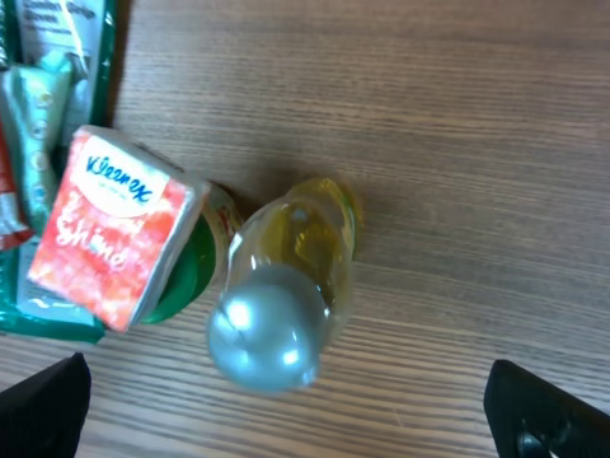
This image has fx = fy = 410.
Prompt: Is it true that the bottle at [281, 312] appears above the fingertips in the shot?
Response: yes

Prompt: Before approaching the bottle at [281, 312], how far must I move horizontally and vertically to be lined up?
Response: 0.001 metres to the left, 0.008 metres up

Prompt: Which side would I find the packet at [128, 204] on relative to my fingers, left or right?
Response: left

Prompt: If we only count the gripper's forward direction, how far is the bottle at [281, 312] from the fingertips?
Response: 0.014 metres

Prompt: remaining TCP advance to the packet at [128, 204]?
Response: 0.082 metres

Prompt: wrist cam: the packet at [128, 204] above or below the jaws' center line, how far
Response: 0.011 metres up

